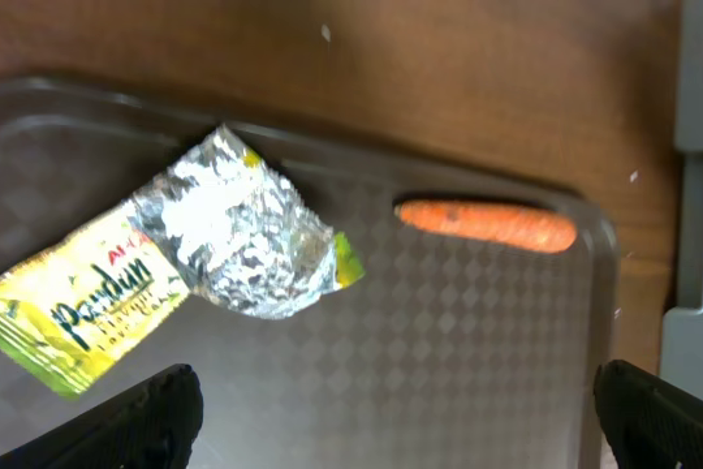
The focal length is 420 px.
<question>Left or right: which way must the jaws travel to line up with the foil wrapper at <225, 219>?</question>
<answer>Left</answer>
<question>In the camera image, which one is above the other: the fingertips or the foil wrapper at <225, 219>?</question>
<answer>The foil wrapper at <225, 219></answer>
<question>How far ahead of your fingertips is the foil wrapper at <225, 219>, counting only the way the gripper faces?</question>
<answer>101 mm</answer>
